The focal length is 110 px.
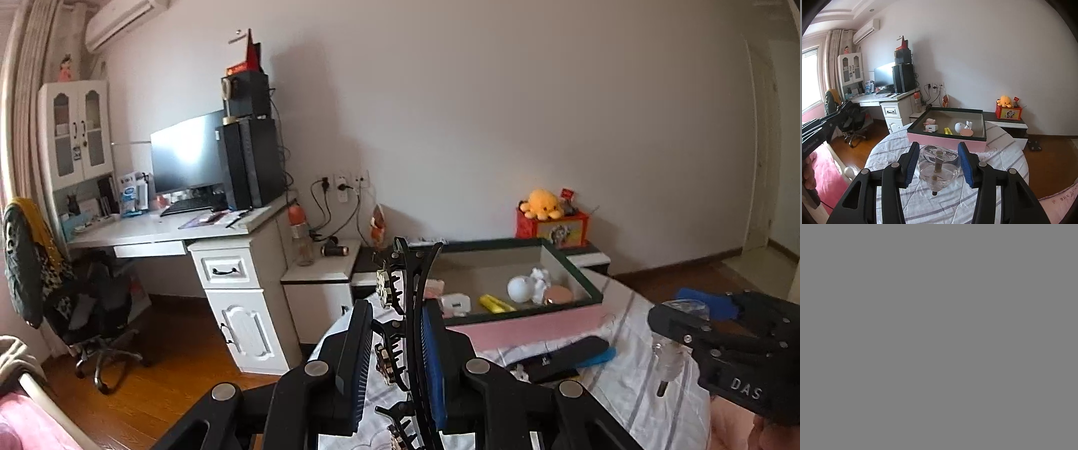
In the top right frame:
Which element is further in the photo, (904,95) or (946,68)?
(946,68)

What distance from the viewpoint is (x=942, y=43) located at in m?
1.158

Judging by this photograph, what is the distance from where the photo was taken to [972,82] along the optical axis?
1260 millimetres

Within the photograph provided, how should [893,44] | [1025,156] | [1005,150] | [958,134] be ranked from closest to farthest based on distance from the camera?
[1005,150] → [958,134] → [1025,156] → [893,44]

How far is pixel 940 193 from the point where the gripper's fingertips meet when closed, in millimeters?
157

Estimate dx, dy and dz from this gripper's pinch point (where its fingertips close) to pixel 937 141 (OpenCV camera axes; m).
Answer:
(-0.004, 0.044, 0.221)

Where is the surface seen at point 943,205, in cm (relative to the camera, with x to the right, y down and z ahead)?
(1.2, 18.9, 17.2)

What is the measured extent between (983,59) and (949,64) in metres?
0.453

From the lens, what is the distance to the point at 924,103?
61.78 inches

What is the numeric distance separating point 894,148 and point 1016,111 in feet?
4.257

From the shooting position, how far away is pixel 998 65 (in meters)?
1.051

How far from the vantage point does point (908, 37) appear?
48.57 inches

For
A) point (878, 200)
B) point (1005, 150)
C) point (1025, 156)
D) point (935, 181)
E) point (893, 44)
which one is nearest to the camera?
point (935, 181)

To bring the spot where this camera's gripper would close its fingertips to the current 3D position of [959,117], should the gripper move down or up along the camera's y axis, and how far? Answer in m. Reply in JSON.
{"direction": "up", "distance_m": 0.036}

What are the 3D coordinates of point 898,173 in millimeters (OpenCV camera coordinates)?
(-29, 41, 67)

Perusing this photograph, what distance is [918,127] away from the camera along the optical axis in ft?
1.469

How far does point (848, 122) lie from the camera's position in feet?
4.284

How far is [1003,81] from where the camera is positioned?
1113 millimetres

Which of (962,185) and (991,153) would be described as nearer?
(962,185)

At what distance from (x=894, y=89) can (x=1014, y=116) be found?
5.520ft

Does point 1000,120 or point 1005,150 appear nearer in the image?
point 1005,150

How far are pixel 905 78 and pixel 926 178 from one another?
4.349ft

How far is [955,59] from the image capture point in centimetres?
120.4

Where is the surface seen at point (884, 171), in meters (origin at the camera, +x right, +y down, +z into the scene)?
(-0.039, 0.039, 0.063)

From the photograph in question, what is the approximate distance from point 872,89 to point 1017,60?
2499 mm

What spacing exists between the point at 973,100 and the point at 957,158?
1.356 m

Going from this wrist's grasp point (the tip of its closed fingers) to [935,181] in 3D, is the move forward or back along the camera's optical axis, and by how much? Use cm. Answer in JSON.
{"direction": "back", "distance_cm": 3.7}
